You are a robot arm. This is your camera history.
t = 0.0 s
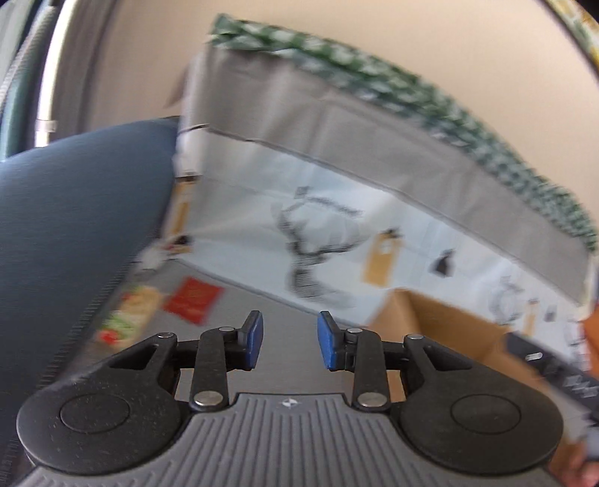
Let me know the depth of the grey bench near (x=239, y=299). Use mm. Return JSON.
{"estimate_mm": 402}
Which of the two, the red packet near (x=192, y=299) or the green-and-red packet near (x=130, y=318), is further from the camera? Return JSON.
{"estimate": "red packet"}
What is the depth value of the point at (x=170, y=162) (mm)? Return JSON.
{"estimate_mm": 393}
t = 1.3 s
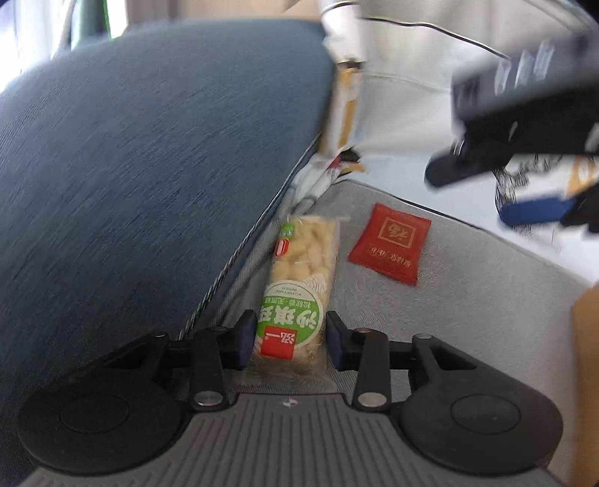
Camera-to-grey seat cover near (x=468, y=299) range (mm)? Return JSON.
{"estimate_mm": 192}
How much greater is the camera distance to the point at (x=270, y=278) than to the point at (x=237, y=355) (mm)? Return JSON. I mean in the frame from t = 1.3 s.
{"estimate_mm": 58}
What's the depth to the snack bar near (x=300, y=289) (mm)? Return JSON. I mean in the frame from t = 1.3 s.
{"estimate_mm": 148}
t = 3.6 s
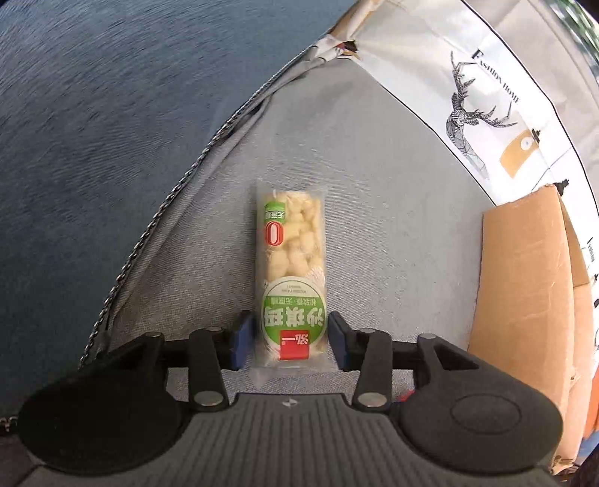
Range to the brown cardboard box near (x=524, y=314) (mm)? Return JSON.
{"estimate_mm": 209}
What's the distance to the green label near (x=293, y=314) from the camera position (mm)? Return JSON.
{"estimate_mm": 142}
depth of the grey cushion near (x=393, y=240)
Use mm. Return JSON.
{"estimate_mm": 241}
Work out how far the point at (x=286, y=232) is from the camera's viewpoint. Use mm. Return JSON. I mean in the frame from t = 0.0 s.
{"estimate_mm": 515}
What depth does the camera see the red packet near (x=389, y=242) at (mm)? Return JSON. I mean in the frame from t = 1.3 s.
{"estimate_mm": 221}
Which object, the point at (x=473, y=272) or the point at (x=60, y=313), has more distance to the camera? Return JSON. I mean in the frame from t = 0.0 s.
{"estimate": "point at (x=473, y=272)"}
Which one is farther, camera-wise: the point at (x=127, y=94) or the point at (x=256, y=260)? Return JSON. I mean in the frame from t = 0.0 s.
{"estimate": "point at (x=127, y=94)"}
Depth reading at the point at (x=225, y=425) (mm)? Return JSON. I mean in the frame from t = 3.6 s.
{"estimate_mm": 51}
